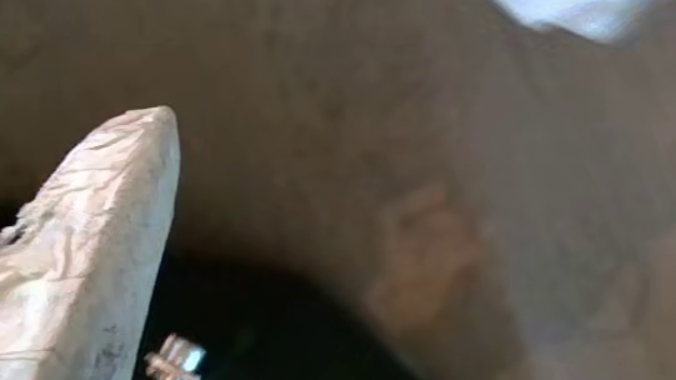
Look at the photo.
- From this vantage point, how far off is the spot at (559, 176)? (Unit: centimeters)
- 59.8 centimeters or so.
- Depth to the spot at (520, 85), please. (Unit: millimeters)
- About 566 millimeters.
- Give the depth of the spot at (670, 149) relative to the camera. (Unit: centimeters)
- It's roughly 56.5 centimeters from the lens.
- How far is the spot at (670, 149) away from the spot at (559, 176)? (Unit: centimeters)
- They're about 8.2 centimeters apart.
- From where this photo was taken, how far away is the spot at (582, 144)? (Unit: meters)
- 0.579 meters or so.
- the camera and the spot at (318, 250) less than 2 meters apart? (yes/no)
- Yes
